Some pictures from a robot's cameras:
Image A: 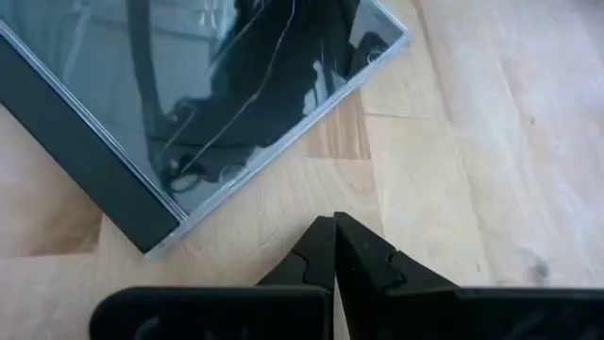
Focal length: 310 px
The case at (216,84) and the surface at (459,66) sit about 0.116 m from each other.
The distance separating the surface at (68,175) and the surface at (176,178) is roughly 0.030 m.
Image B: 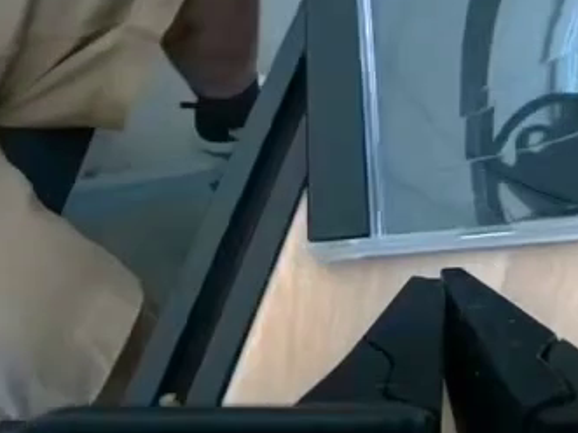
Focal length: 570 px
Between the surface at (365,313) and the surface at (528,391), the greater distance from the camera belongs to the surface at (365,313).
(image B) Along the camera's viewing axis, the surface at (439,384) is 0.064 m out.
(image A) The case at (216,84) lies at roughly 0.111 m from the camera.
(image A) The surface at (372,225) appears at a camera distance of 0.112 m.
